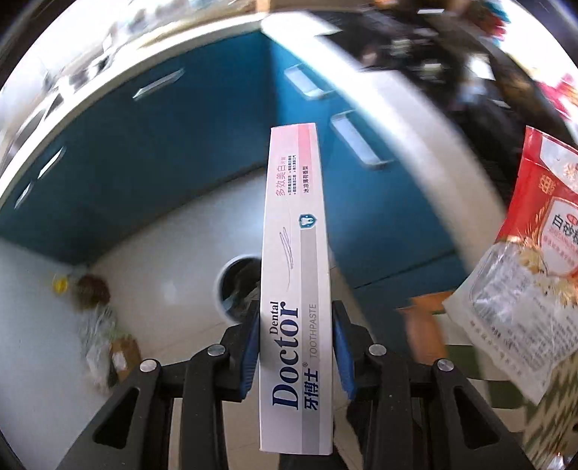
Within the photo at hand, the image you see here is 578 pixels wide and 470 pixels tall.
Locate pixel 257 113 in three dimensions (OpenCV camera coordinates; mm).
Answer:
(-115, -437, 753)

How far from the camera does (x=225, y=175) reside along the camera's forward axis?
3.297 ft

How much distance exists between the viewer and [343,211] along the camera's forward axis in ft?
1.899

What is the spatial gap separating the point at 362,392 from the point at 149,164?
879 millimetres

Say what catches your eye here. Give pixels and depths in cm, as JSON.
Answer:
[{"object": "round bin", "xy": [236, 288], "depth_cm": 82.1}]

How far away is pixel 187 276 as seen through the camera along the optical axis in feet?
3.088

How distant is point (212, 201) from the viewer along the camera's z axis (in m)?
1.059

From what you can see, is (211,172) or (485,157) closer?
(485,157)

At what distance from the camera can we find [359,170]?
415 millimetres

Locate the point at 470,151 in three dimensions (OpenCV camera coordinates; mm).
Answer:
(294, -141, 276)

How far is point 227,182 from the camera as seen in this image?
3.573 feet

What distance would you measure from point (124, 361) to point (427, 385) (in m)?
1.064

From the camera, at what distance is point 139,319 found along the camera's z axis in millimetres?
862

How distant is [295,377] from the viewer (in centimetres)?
9.0

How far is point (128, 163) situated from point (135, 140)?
10.4cm

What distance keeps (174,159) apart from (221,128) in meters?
0.208

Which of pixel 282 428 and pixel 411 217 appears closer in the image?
pixel 282 428

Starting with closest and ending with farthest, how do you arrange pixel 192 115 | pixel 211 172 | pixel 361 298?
pixel 192 115, pixel 361 298, pixel 211 172
